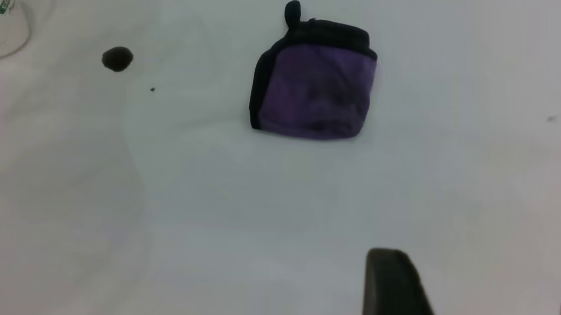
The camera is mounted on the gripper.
1. If something were placed exactly halfway between the stain and the rag, would it appear to the right of the stain?
yes
2. If a vertical line is drawn on the image halfway between the rag and the stain, is the rag to its right or left?
right
3. Suppose the rag gets the label 'smaller item' and the stain gets 'larger item'. Is that labeling mistaken?
yes
4. When carrying the stain past obstacles, does the arm need less clearance than with the rag?
yes
